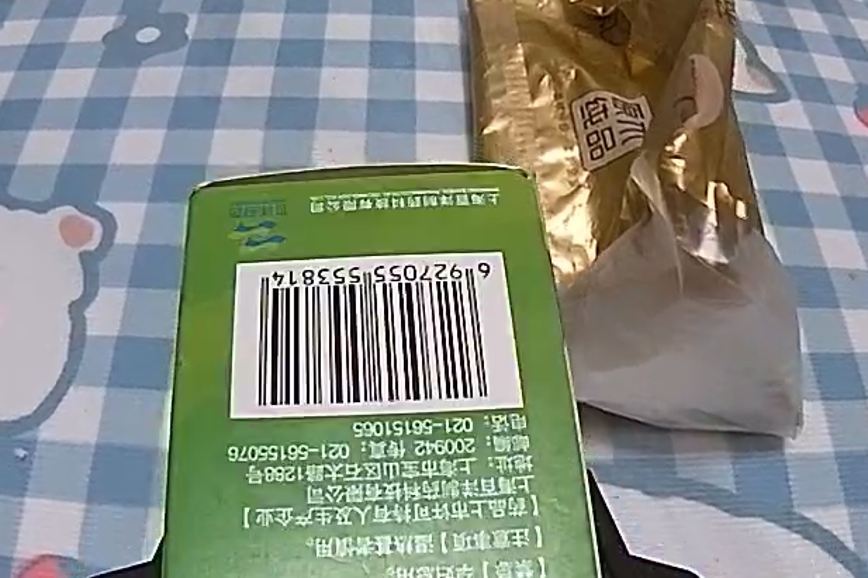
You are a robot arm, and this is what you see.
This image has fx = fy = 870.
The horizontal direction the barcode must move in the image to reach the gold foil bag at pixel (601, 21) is right.
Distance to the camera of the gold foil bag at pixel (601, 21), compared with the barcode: farther.
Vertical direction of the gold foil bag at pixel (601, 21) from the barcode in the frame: up
